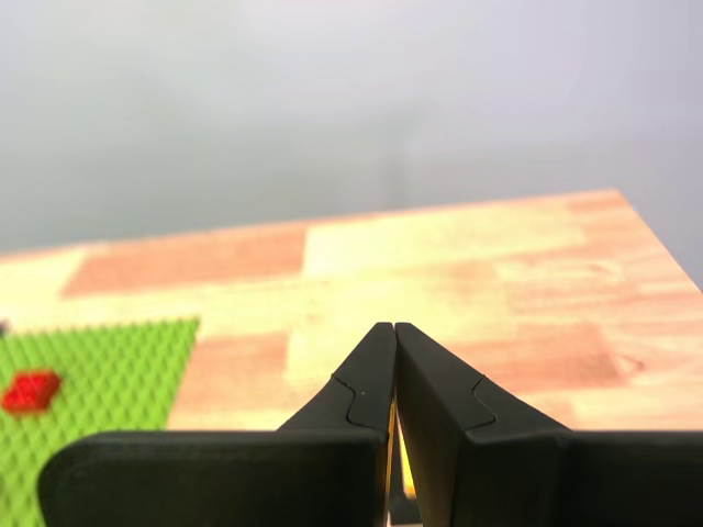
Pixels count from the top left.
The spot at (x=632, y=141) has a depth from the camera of 100.2 cm.
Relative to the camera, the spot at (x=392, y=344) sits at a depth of 9.1 cm.
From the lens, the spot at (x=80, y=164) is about 104.2 cm away.
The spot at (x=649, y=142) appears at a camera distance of 100.2 cm.
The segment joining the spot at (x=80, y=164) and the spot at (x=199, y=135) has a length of 31.2 cm.
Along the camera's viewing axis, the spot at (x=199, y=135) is 100.1 cm out.
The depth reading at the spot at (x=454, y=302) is 40.6 cm.
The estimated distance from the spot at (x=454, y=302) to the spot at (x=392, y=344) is 32.6 cm.
